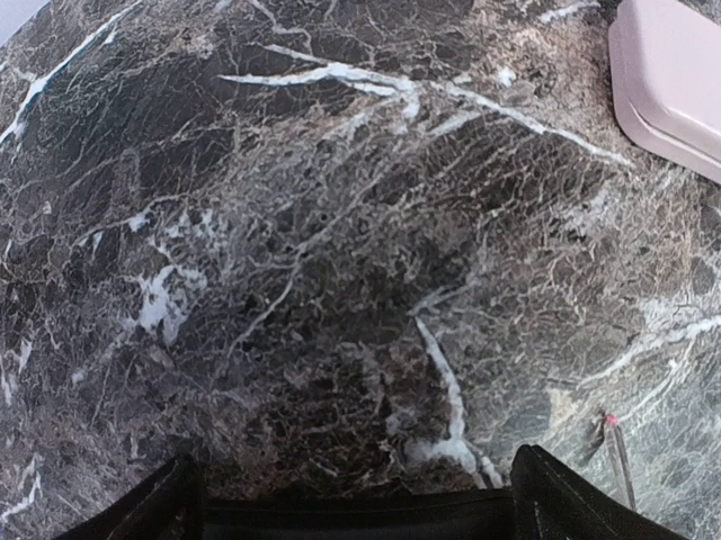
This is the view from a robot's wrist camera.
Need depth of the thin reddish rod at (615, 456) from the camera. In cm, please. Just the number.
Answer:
11.3
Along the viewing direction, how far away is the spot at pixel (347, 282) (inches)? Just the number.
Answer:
5.0
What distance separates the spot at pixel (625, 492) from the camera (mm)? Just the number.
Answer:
109
